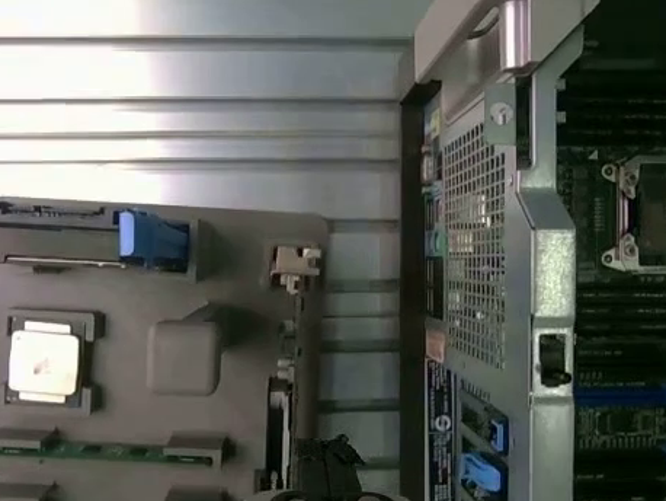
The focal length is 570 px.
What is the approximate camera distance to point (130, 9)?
37.4cm

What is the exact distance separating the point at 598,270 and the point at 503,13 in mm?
207

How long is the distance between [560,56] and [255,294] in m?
0.221

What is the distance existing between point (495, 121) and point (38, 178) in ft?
0.951

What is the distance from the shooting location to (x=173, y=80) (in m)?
0.375

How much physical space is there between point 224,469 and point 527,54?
29.5 centimetres

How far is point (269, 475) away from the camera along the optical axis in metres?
0.297

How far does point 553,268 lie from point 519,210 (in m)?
0.027

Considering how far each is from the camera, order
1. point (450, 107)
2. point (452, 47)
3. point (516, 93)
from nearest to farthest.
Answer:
1. point (516, 93)
2. point (452, 47)
3. point (450, 107)

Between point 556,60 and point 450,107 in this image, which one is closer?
point 556,60

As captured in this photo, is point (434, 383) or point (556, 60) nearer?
point (556, 60)

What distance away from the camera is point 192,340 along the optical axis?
8.96 inches

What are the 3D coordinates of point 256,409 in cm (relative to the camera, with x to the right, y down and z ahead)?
(-5.0, 10.4, 36.8)

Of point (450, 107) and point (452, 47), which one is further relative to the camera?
point (450, 107)

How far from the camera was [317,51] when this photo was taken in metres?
0.384

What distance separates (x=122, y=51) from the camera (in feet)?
1.224

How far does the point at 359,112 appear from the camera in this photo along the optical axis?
15.16 inches

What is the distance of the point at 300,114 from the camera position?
0.382 metres

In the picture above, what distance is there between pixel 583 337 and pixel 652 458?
9.3 cm

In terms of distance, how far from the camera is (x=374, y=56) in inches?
15.23

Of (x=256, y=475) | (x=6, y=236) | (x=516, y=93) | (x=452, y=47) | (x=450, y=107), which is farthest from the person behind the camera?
(x=256, y=475)

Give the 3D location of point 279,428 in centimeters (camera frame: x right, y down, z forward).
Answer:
(-2.8, 9.4, 29.5)

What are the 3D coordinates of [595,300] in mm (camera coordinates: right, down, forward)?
(167, 32, 373)
